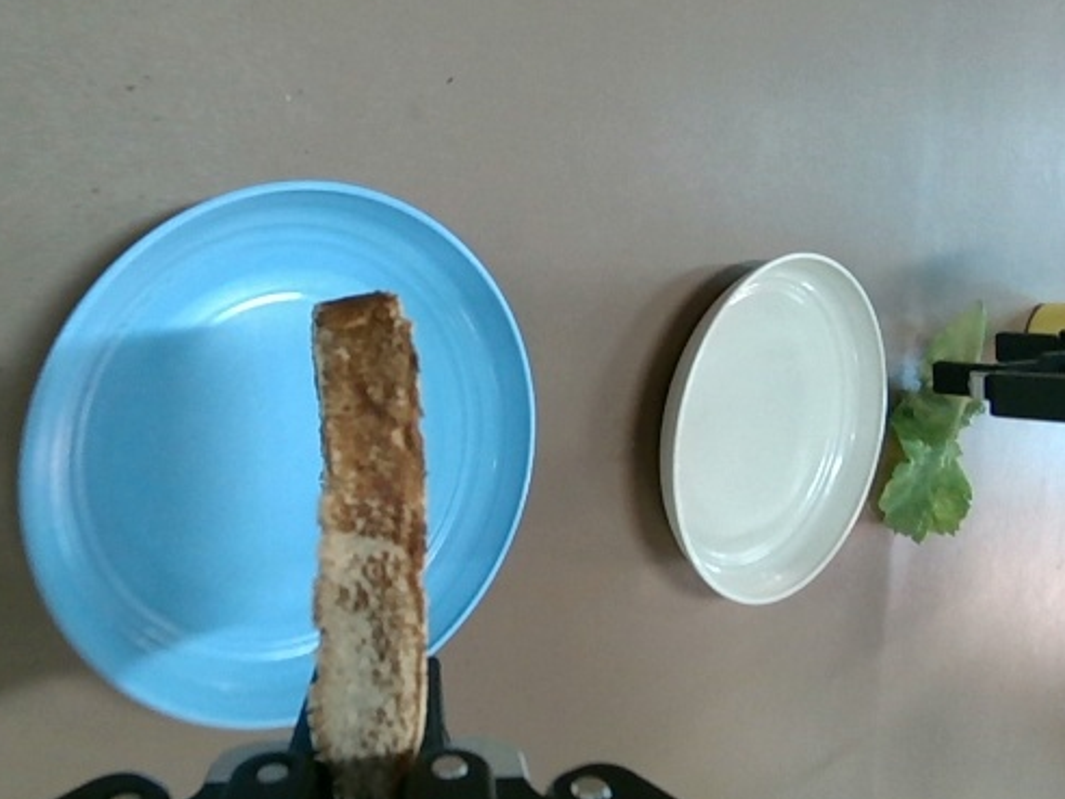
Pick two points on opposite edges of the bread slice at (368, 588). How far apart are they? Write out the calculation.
Real size ≈ 1.6 cm
Opposite edges: (314, 588), (423, 588)
Size in the image = 423 − 314 = 109 px
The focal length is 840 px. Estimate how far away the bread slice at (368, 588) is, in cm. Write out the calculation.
Distance = focal length × real size / size in the image = 840 × 1.6 / 109 = 12.3 cm
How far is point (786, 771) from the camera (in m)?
0.576
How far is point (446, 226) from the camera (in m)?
0.355
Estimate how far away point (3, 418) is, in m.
0.270
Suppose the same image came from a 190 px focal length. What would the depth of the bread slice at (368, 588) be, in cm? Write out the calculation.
Distance = focal length × real size / size in the image = 190 × 1.6 / 109 = 2.8 cm
